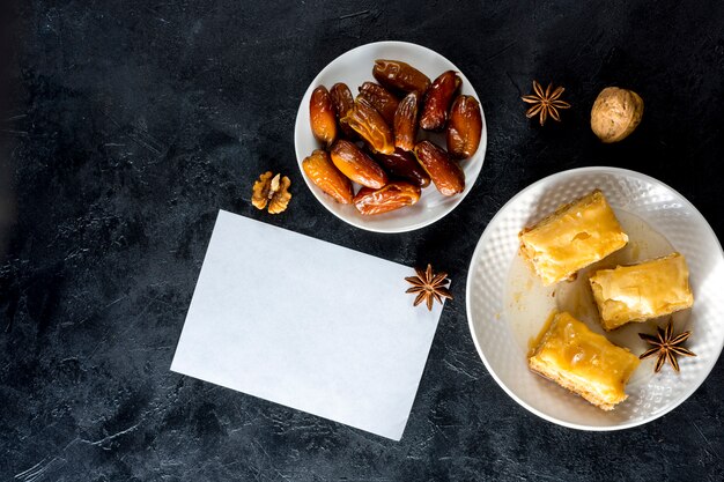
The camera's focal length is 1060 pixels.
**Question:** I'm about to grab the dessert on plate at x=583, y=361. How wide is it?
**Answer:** approximately 1.6 inches

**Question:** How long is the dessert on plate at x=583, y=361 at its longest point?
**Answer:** approximately 2.7 inches

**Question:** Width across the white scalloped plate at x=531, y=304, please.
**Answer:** approximately 6.7 inches

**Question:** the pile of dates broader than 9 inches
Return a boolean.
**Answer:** false

